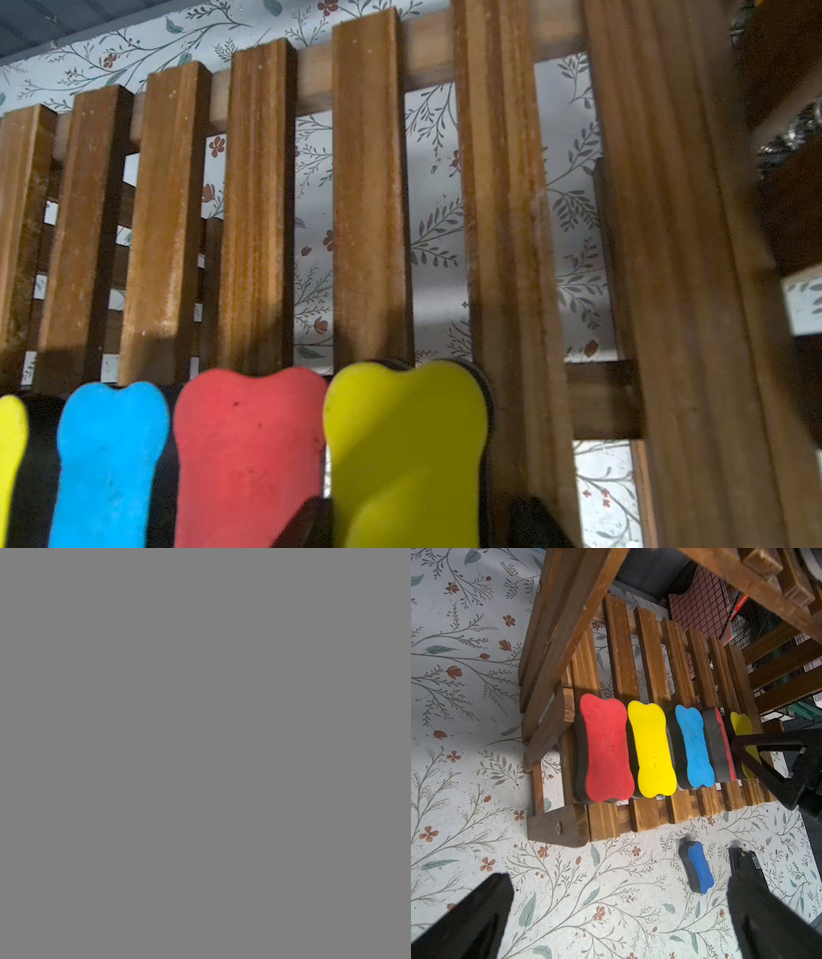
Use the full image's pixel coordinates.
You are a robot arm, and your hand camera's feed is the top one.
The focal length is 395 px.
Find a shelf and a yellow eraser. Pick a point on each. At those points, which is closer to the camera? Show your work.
Shelf: pixel (368, 192), depth: about 12.4 cm
Yellow eraser: pixel (405, 427), depth: about 9.1 cm
Compare the depths: 9.1 < 12.4
Closer to the camera: yellow eraser
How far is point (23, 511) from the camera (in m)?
0.117
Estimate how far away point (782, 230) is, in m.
0.092
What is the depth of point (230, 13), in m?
0.370
